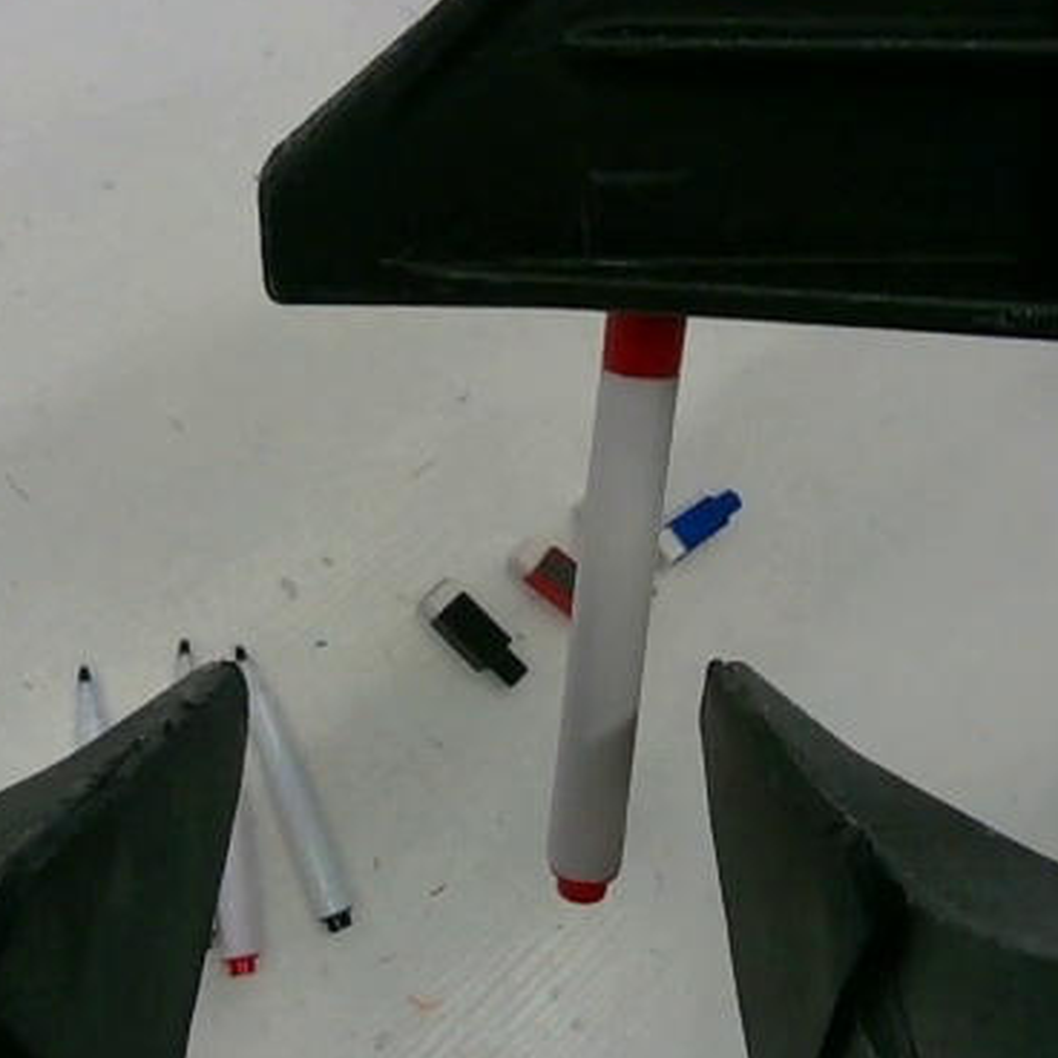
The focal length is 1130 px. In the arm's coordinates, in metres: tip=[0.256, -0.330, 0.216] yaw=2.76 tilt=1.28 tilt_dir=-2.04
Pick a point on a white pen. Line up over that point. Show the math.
White pen: pixel (294, 797)
Going straight down, the gripper lands at: (309, 857)
Error right in the picture ≈ -0.005 m
Error up in the picture ≈ 0.016 m
Picture right, in the arm's axes = (cos(yaw), sin(yaw)) = (cos(2.76), sin(2.76)) = (-0.928, 0.372)
Picture up, in the arm's axes = (-sin(yaw), cos(yaw)) = (-0.372, -0.928)
Move = error right × picture right + error up × picture up = -0.005 × (-0.928, 0.372) + 0.016 × (-0.372, -0.928) = (-0.001, -0.017) m
Target = tip + move = (0.256, -0.330) + (-0.001, -0.017) = (0.255, -0.347) m
Distance to move = √((-0.001)² + (-0.017)²) = 0.017 m
Lined up before moving (within 0.02 m)? 0.017 < 0.02, so yes
